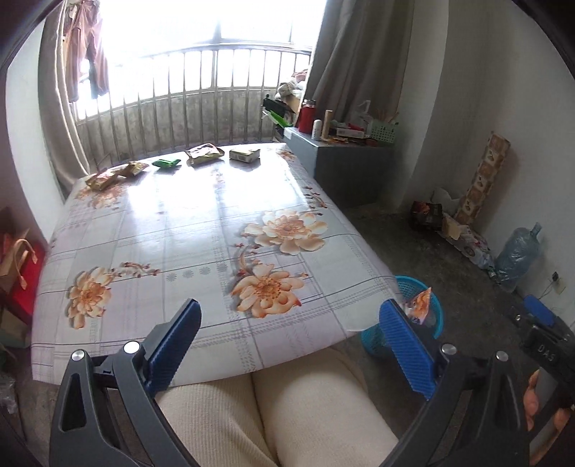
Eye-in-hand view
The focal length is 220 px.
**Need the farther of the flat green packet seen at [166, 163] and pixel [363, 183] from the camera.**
pixel [363, 183]

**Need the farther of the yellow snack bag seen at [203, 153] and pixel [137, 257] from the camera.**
the yellow snack bag seen at [203, 153]

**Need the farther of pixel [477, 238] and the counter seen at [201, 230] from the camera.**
pixel [477, 238]

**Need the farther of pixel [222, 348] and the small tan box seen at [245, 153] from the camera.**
the small tan box seen at [245, 153]

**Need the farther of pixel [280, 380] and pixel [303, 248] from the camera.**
pixel [303, 248]

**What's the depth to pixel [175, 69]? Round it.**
135 cm

